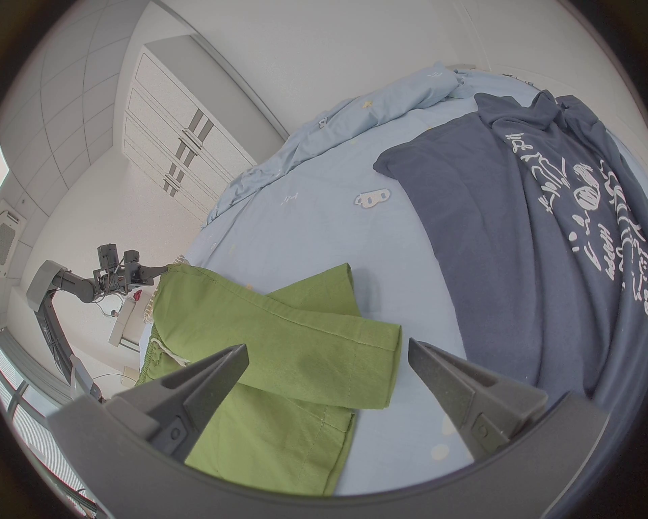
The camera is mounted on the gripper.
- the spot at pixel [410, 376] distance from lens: 9.3 cm
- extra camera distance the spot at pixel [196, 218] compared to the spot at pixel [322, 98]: 97.3 cm
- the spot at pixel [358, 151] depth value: 34.8 cm
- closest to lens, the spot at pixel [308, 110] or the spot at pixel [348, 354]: The spot at pixel [348, 354]
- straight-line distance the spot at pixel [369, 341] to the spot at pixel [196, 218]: 273.1 cm
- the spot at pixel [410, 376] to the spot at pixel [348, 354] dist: 4.5 cm
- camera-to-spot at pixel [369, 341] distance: 9.7 cm
